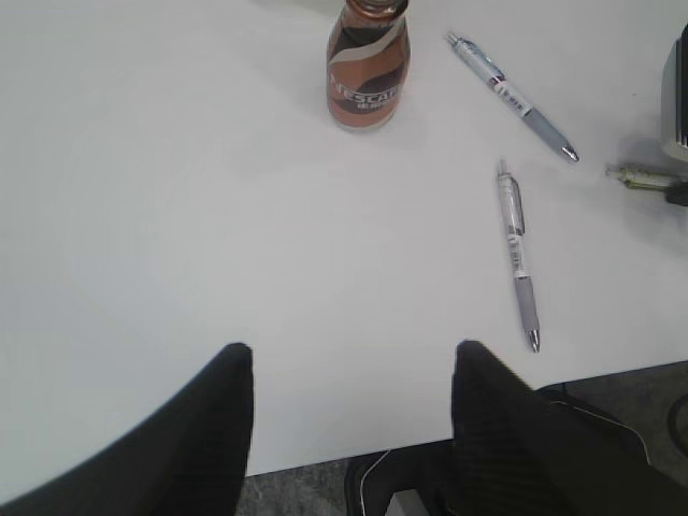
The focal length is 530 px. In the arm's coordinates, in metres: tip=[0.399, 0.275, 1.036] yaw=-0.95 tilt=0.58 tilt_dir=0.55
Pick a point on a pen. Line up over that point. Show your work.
Pen: pixel (464, 48)
Spot straight below the gripper: (331, 362)
Gap right in the image ≈ 0.107 m
Gap up in the image ≈ 0.256 m
Image right, in the arm's axes = (cos(yaw), sin(yaw)) = (cos(-0.95), sin(-0.95)) = (0.582, -0.813)
Image up, in the arm's axes = (-sin(yaw), cos(yaw)) = (0.813, 0.582)
Move = gap right × image right + gap up × image up = 0.107 × (0.582, -0.813) + 0.256 × (0.813, 0.582) = (0.270, 0.062) m
New position = tip + move = (0.399, 0.275) + (0.270, 0.062) = (0.669, 0.337) m
Length of the move = √(0.270² + 0.062²) = 0.277 m
Lined up before moving (within 0.02 m)? 0.277 ≥ 0.02, so no
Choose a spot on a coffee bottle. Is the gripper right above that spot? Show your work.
Coffee bottle: pixel (369, 48)
Spot straight below the gripper: (331, 362)
Gap right in the image ≈ 0.018 m
Gap up in the image ≈ 0.189 m
Image right, in the arm's axes = (cos(yaw), sin(yaw)) = (cos(-0.95), sin(-0.95)) = (0.582, -0.813)
Image up, in the arm's axes = (-sin(yaw), cos(yaw)) = (0.813, 0.582)
Move = gap right × image right + gap up × image up = 0.018 × (0.582, -0.813) + 0.189 × (0.813, 0.582) = (0.164, 0.095) m
New position = tip + move = (0.399, 0.275) + (0.164, 0.095) = (0.563, 0.370) m
Length of the move = √(0.164² + 0.095²) = 0.190 m
Lined up (within 0.02 m)? 0.190 ≥ 0.02, so no
